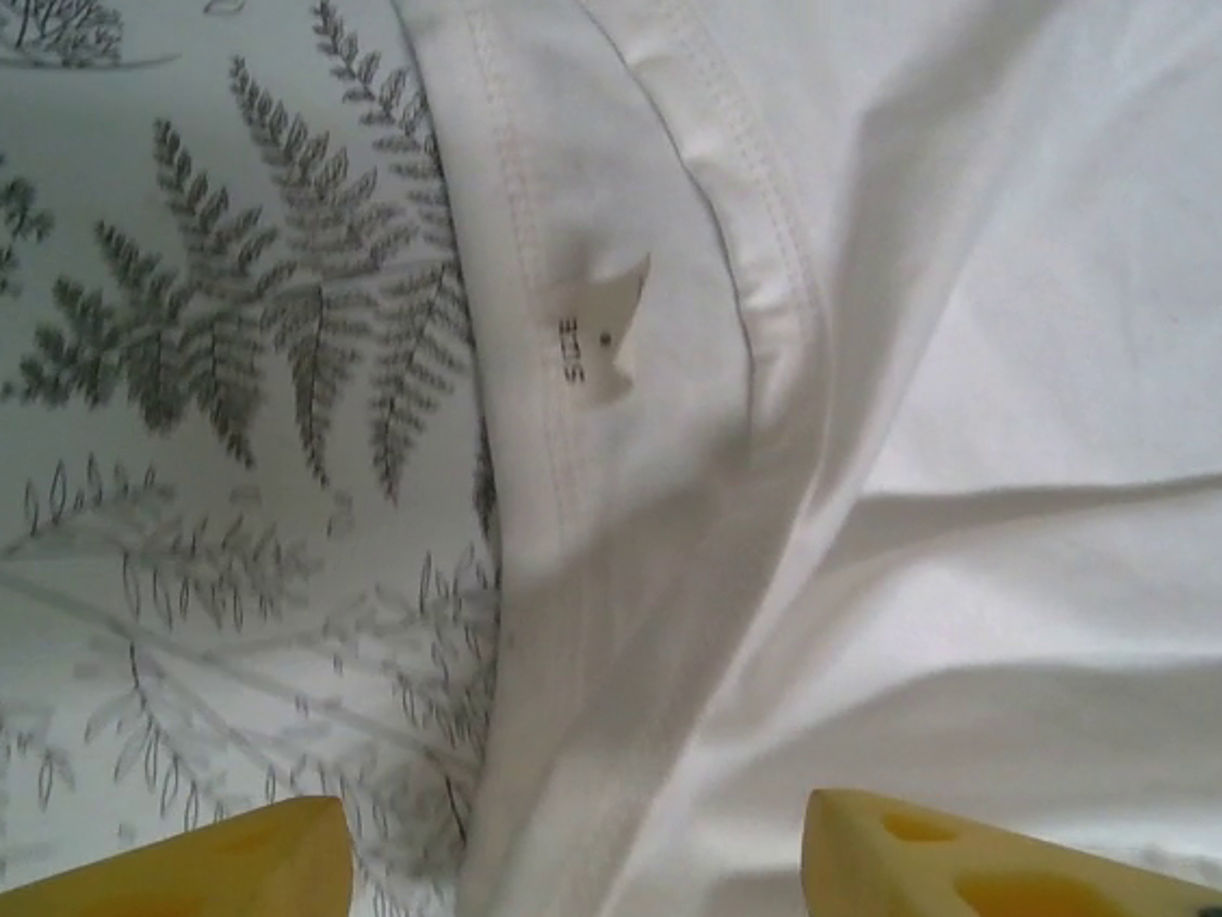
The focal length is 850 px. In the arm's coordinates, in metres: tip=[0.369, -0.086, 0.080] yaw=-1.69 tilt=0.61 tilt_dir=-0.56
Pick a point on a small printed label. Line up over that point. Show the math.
Small printed label: at (594, 347)
Spot straight below the gripper: (475, 742)
Offset right in the image ≈ 0.023 m
Offset up in the image ≈ 0.074 m
Image right, in the arm's axes = (cos(yaw), sin(yaw)) = (cos(-1.69), sin(-1.69)) = (-0.119, -0.993)
Image up, in the arm's axes = (-sin(yaw), cos(yaw)) = (0.993, -0.119)
Move = offset right * image right + offset up * image up = 0.023 * (-0.119, -0.993) + 0.074 * (0.993, -0.119) = (0.071, -0.032) m
New position = tip + move = (0.369, -0.086) + (0.071, -0.032) = (0.440, -0.118) m
Length of the move = sqrt(0.071^2 + (-0.032)^2) = 0.078 m
Lined up before moving (within 0.02 m)? 0.078 >= 0.02, so no
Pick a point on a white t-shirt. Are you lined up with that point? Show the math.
White t-shirt: at (893, 525)
Spot straight below the gripper: (475, 742)
Offset right in the image ≈ 0.092 m
Offset up in the image ≈ 0.040 m
Image right, in the arm's axes = (cos(yaw), sin(yaw)) = (cos(-1.69), sin(-1.69)) = (-0.119, -0.993)
Image up, in the arm's axes = (-sin(yaw), cos(yaw)) = (0.993, -0.119)
Move = offset right * image right + offset up * image up = 0.092 * (-0.119, -0.993) + 0.040 * (0.993, -0.119) = (0.029, -0.096) m
New position = tip + move = (0.369, -0.086) + (0.029, -0.096) = (0.398, -0.182) m
Length of the move = sqrt(0.029^2 + (-0.096)^2) = 0.100 m
Lined up (within 0.02 m)? 0.100 >= 0.02, so no
